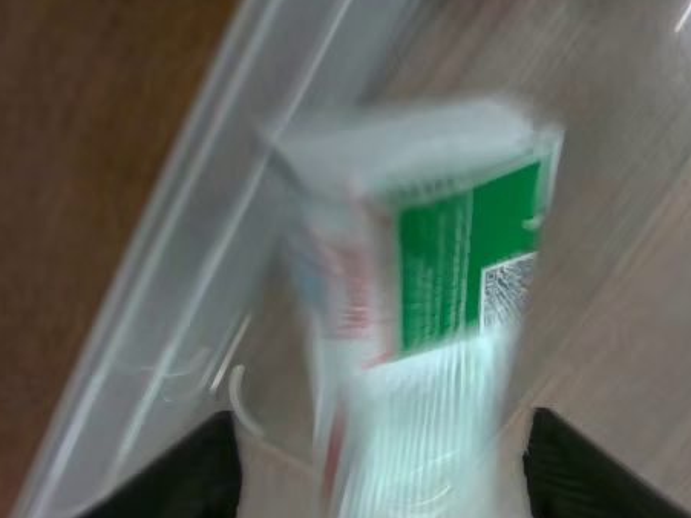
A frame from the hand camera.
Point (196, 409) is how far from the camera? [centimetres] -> It's roughly 21.5 cm from the lens.
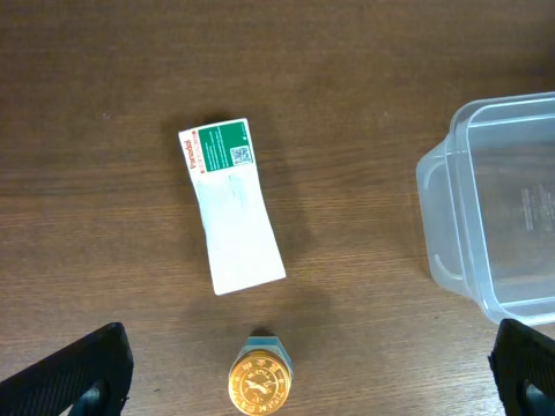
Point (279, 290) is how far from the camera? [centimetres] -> It's roughly 29.5 cm from the lens.
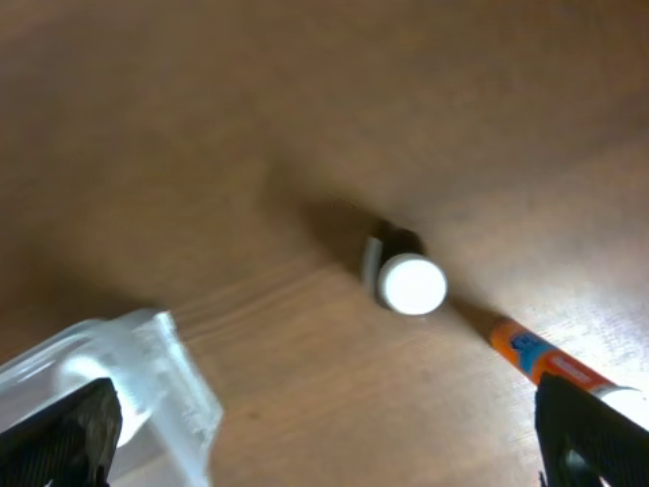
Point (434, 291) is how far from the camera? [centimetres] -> It's roughly 23.1 cm from the lens.
